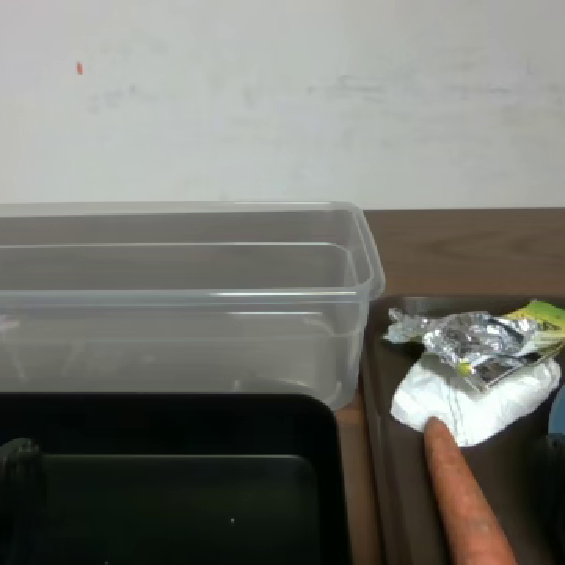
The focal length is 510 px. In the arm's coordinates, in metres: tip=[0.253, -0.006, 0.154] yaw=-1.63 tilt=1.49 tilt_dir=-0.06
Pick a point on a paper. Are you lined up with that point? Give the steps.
Paper: at (473, 391)
Where the gripper would land if lowered vertically: below the image
Gap right in the image ≈ 0.118 m
Gap up in the image ≈ 0.174 m
Image right, in the arm's axes = (cos(yaw), sin(yaw)) = (cos(-1.63), sin(-1.63)) = (-0.059, -0.998)
Image up, in the arm's axes = (-sin(yaw), cos(yaw)) = (0.998, -0.059)
Move = gap right × image right + gap up × image up = 0.118 × (-0.059, -0.998) + 0.174 × (0.998, -0.059) = (0.167, -0.128) m
New position = tip + move = (0.253, -0.006) + (0.167, -0.128) = (0.420, -0.134) m
Length of the move = √(0.167² + (-0.128)²) = 0.210 m
Lined up (within 0.02 m)? 0.210 ≥ 0.02, so no
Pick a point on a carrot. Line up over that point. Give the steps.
Carrot: at (468, 503)
Where the gripper would land if lowered vertically: below the image
Gap right in the image ≈ 0.091 m
Gap up in the image ≈ 0.094 m
Image right, in the arm's axes = (cos(yaw), sin(yaw)) = (cos(-1.63), sin(-1.63)) = (-0.059, -0.998)
Image up, in the arm's axes = (-sin(yaw), cos(yaw)) = (0.998, -0.059)
Move = gap right × image right + gap up × image up = 0.091 × (-0.059, -0.998) + 0.094 × (0.998, -0.059) = (0.088, -0.096) m
New position = tip + move = (0.253, -0.006) + (0.088, -0.096) = (0.341, -0.102) m
Length of the move = √(0.088² + (-0.096)²) = 0.130 m
Already lined up (within 0.02 m)? 0.130 ≥ 0.02, so no
